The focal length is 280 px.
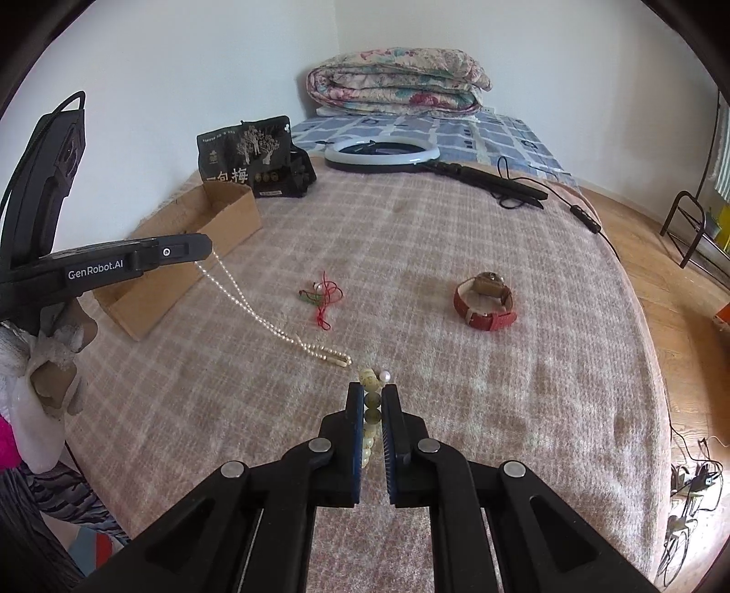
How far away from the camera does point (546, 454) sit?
0.167 m

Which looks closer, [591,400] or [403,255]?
[591,400]

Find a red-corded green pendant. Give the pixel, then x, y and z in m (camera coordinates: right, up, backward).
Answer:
[322,296], at (-0.046, 0.021, -0.285)

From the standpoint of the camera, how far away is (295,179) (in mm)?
414

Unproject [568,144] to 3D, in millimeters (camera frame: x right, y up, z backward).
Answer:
(1147, 986, -1061)

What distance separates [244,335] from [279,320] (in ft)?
0.128

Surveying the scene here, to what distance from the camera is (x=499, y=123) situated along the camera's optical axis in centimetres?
93.2

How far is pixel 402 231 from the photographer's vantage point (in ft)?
1.147

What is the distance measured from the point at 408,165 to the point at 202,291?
41.0 cm

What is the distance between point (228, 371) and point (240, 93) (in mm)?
925

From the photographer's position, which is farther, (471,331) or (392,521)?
(471,331)

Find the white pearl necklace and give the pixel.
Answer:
[255, 314]

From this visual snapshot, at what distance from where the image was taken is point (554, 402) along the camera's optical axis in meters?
0.194

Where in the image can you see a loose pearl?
(386,377)

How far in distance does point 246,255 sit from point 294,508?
0.349 m

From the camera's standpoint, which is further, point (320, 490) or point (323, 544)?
point (323, 544)

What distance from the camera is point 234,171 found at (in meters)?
0.430

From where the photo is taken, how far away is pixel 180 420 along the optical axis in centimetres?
20.6

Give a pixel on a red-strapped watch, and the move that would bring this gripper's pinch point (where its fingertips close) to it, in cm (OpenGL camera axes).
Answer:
[486, 301], offset (12.0, 5.2, -13.9)

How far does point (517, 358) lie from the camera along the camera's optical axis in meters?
0.224

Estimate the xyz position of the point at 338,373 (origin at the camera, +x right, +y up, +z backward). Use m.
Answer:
(-0.024, -0.047, -0.230)
